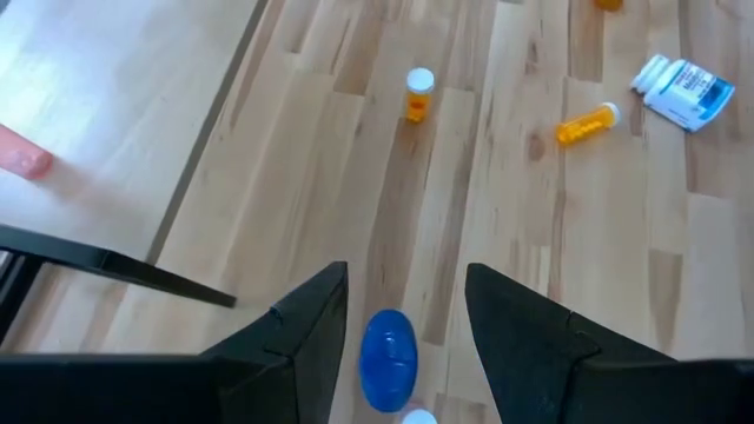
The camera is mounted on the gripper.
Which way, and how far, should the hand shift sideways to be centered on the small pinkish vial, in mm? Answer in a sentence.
I need to move sideways to line up with the small pinkish vial, and the move is 235 millimeters left.
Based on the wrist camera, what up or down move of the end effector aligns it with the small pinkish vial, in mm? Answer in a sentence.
The TCP, moving up or down in the tool frame to center on the small pinkish vial, needs to go 7 millimeters up.
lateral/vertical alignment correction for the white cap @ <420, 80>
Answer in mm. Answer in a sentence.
To point right at the white cap @ <420, 80>, I need to shift 28 millimeters right and 52 millimeters up.
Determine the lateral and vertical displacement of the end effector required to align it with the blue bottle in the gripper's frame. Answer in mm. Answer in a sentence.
Pointing the fingers straight at the blue bottle calls for a shift of 4 millimeters left and 129 millimeters down.
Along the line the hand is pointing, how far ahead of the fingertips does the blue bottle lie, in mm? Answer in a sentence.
Along the tool axis, the blue bottle sits beyond the tool tip by 116 millimeters.
